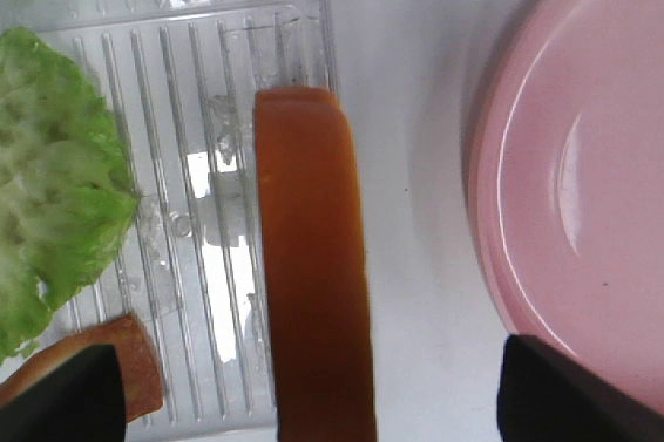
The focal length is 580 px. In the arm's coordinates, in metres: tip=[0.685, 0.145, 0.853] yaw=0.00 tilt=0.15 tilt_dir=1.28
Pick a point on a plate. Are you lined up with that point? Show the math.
Plate: at (576, 167)
Going straight down, the gripper lands at: (307, 381)
Error right in the picture ≈ 0.114 m
Error up in the picture ≈ 0.034 m
Picture right, in the arm's axes = (cos(yaw), sin(yaw)) = (cos(0.00), sin(0.00)) = (1.000, 0.000)
Picture up, in the arm's axes = (-sin(yaw), cos(yaw)) = (0.000, 1.000)
Move = error right · picture right + error up · picture up = 0.114 · (1.000, 0.000) + 0.034 · (0.000, 1.000) = (0.114, 0.034) m
Goal = tip + move = (0.685, 0.145) + (0.114, 0.034) = (0.799, 0.179) m
Length of the move = √(0.114² + 0.034²) = 0.119 m
Lined up (within 0.02 m)? 0.119 ≥ 0.02, so no
